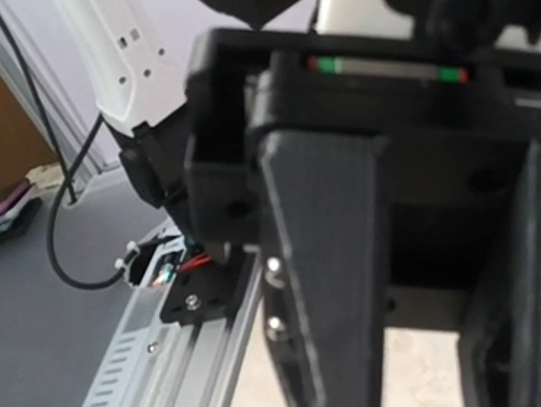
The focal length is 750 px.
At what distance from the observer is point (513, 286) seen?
121 millimetres

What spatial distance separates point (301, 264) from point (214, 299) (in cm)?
46.2

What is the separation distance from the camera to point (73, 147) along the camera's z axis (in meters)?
0.891

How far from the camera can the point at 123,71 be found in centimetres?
50.2

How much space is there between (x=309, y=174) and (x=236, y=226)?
0.136 feet

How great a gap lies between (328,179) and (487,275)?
0.049 metres

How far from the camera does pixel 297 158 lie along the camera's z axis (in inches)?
4.80

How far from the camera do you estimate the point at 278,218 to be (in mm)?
119

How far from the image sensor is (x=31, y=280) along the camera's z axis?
759mm

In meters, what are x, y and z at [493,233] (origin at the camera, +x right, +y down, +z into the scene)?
(0.045, 0.006, 0.146)

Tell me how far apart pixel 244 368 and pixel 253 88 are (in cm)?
39.0

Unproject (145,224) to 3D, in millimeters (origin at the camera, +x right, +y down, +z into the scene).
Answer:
(-125, 21, 739)

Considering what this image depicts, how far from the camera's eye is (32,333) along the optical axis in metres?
0.672

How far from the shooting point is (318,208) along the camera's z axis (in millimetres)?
119

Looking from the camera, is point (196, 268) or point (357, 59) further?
point (196, 268)

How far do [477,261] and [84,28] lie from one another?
0.385 m

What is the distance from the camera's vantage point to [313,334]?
114mm

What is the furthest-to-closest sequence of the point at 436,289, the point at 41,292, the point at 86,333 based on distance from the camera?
the point at 41,292 > the point at 86,333 > the point at 436,289

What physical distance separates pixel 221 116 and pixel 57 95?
761 millimetres

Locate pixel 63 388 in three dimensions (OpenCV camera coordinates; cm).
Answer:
(-16.8, 14.8, 58.0)

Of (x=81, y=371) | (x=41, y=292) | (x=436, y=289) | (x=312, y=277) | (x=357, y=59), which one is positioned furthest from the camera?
(x=41, y=292)

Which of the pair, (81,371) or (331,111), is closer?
(331,111)

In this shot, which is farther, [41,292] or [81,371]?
[41,292]
